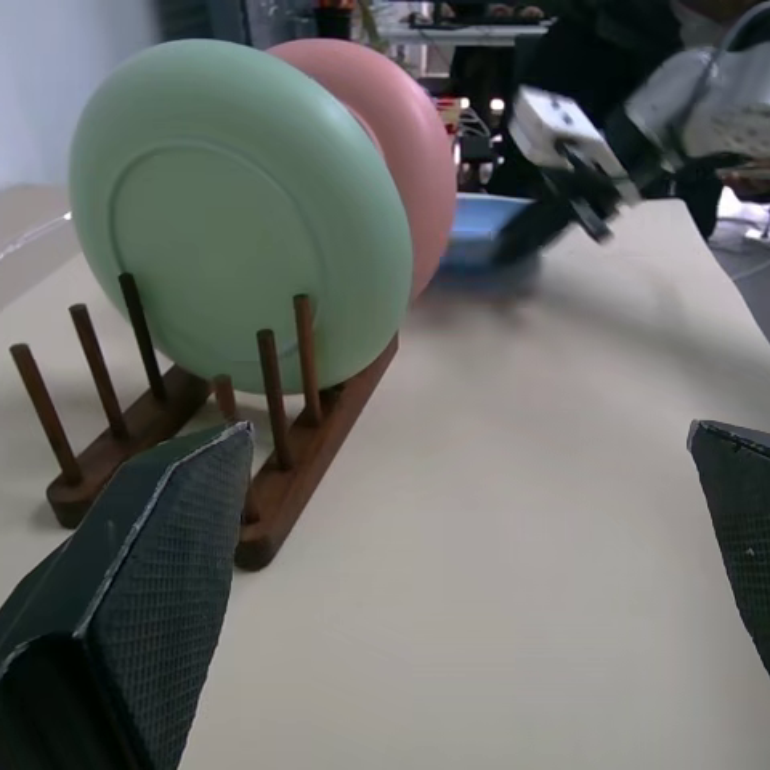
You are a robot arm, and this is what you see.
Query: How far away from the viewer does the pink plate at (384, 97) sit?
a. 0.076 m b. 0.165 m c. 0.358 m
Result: c.
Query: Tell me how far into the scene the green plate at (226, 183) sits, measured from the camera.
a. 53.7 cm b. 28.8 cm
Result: b.
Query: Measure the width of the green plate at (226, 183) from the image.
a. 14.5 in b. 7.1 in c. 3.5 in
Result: b.
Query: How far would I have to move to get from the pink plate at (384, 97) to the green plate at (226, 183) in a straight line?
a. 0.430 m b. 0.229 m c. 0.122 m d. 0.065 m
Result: c.
